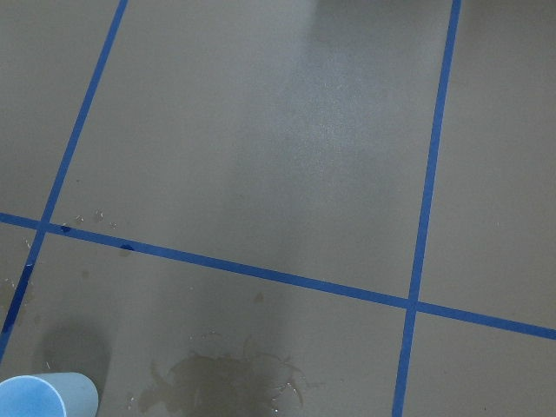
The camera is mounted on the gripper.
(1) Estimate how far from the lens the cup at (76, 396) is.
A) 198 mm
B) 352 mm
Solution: B)
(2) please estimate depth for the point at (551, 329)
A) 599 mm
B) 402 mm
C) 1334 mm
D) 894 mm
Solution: B)
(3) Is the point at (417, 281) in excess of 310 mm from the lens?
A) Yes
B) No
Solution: A)
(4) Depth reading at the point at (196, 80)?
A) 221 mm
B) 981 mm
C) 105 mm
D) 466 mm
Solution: D)
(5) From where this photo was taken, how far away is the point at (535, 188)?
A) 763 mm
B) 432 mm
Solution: B)
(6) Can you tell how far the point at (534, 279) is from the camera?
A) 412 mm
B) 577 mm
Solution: A)
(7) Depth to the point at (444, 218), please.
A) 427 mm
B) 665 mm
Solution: A)
